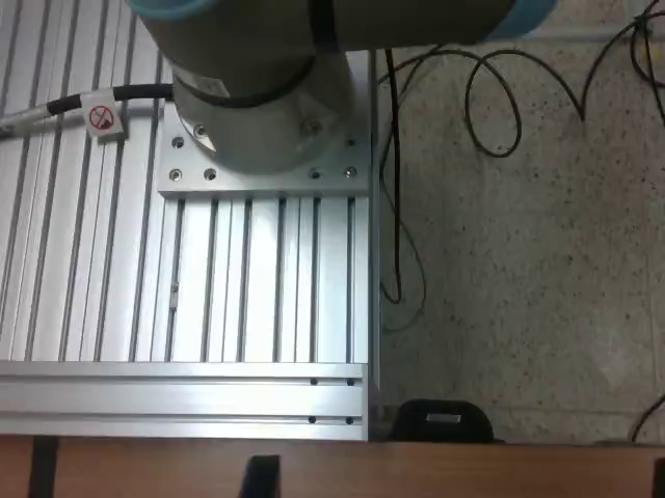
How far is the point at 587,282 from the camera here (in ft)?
4.23

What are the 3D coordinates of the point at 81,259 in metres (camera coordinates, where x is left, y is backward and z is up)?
(0.215, -0.550, -0.008)

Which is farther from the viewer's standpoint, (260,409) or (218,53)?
(260,409)

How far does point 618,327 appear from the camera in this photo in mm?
1259

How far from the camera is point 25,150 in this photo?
0.58 m

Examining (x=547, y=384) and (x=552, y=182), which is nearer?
(x=547, y=384)

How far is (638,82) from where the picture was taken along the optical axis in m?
1.39

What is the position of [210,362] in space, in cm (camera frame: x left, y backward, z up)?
(9.7, -51.1, -9.0)

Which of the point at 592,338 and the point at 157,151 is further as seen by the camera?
the point at 592,338

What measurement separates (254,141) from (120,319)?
7.39 inches

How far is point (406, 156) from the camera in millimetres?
1403

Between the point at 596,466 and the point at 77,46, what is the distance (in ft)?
1.95

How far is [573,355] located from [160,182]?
98.1 centimetres

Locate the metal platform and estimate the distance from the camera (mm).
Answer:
[188, 312], 526 mm

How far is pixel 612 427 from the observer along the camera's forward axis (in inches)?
47.73

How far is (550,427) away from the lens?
1223mm

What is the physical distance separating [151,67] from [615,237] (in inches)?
41.02

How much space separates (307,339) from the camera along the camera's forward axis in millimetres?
513
